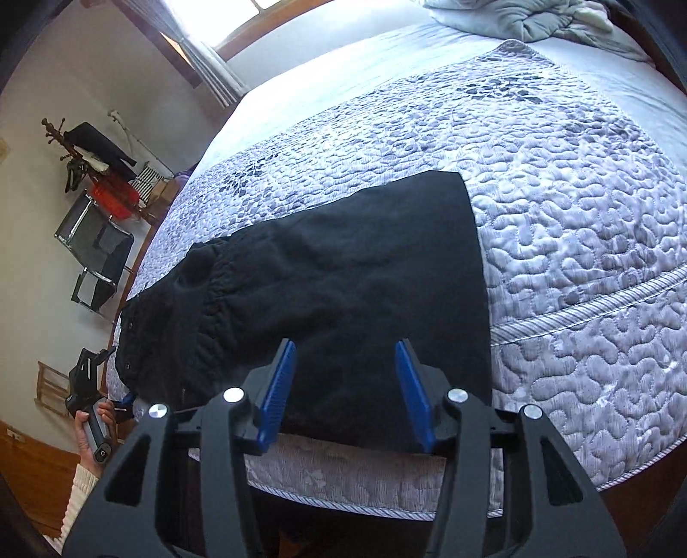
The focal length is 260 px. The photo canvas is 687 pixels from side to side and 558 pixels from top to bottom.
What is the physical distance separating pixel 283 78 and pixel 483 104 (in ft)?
4.165

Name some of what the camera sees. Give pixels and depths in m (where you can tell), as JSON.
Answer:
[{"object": "black pants", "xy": [344, 274], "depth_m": 0.206}, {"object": "quilted bedspread", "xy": [580, 240]}]

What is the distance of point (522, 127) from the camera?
0.834 ft

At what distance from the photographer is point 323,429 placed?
0.167 m

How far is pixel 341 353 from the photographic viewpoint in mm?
180

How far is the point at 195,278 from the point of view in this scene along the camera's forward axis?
0.331 meters

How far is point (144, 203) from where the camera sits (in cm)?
173.7

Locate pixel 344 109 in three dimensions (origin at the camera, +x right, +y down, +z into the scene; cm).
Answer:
(-0.3, -42.3, 54.7)

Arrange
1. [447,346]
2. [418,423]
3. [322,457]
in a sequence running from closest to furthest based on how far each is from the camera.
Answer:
[418,423], [447,346], [322,457]

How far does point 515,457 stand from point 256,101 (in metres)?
1.463

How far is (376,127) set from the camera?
41.7cm

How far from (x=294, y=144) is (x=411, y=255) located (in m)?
0.482

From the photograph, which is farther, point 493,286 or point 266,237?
point 266,237

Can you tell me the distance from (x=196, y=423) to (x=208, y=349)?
0.693 ft

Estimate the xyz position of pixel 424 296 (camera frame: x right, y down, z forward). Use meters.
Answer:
(0.055, 0.011, 0.177)

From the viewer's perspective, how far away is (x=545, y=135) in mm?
228

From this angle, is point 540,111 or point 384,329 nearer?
point 384,329

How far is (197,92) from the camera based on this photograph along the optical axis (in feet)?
5.010
